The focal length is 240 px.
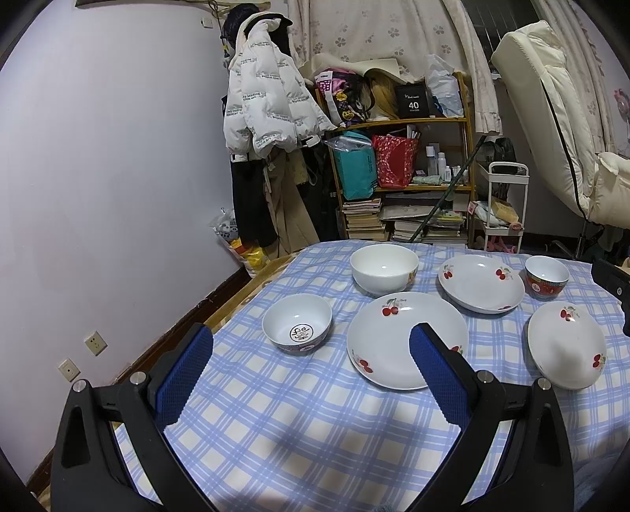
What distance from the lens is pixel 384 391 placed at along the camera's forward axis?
282mm

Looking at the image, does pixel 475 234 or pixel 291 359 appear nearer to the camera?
pixel 291 359

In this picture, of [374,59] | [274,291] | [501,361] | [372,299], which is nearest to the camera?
[501,361]

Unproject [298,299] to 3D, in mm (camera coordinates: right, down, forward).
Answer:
(-23, 75, 424)

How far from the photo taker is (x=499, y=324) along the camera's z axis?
307 millimetres

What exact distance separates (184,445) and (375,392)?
28.6 centimetres

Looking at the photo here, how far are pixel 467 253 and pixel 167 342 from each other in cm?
128.8

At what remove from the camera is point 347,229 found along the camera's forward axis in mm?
1267

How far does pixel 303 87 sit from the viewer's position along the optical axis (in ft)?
3.019

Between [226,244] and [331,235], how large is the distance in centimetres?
57.5

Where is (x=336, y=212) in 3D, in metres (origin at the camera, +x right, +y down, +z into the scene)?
(0.130, -0.234, 1.279)

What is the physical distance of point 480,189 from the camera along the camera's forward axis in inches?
36.67

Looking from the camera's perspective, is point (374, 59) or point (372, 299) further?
point (374, 59)

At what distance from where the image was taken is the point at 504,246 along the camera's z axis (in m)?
1.036

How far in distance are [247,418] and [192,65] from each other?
1571mm

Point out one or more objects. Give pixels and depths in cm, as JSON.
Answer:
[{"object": "blue-and-white checked tablecloth", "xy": [299, 425], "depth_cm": 25.8}, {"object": "white cherry-printed plate", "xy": [394, 335], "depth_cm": 36.1}]

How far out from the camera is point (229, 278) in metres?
1.369

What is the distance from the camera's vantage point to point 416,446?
197 millimetres
